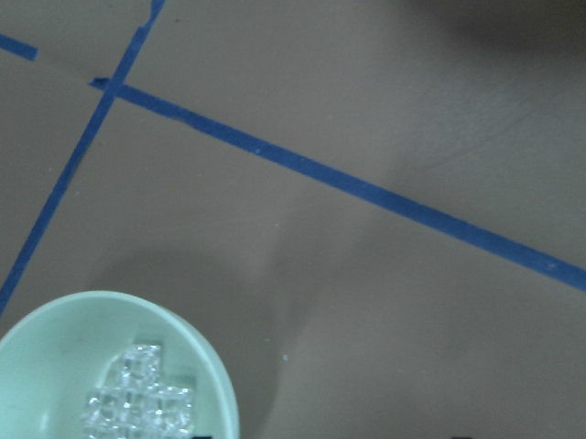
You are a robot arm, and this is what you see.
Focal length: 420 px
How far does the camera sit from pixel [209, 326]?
Looks like 9.5in.
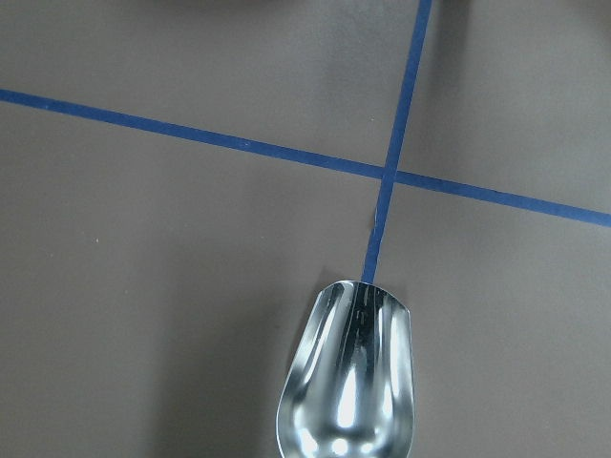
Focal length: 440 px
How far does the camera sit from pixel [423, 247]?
Looks like 13.8in.
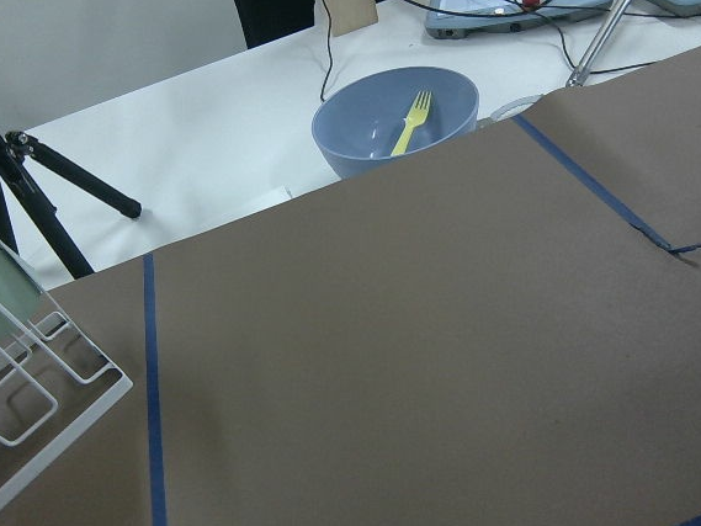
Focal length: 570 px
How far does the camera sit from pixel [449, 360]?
Looks like 15.7in.
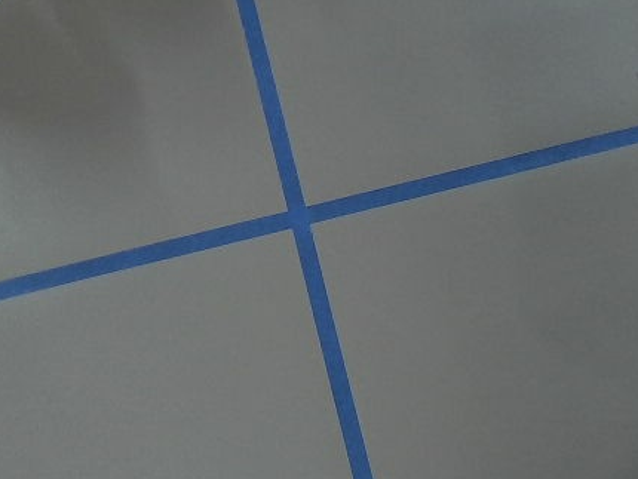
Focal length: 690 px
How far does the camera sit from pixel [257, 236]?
Looks like 14.9in.
